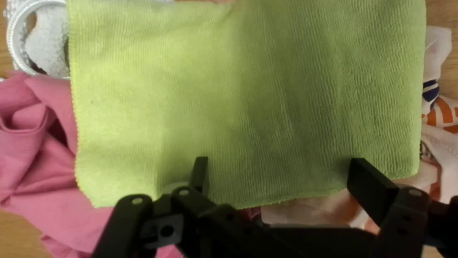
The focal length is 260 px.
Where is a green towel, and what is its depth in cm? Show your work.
Position in the image: (243, 104)
Endpoints: (73, 104), (420, 104)
Apparent span = 420 − 73 = 347 px
Actual span ≈ 21.8 cm
Distance = focal length × actual span ÷ apparent span = 260 × 21.8 ÷ 347 = 16.3 cm
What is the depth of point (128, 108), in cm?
17.2
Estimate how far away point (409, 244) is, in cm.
7.8
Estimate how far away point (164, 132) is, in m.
0.172
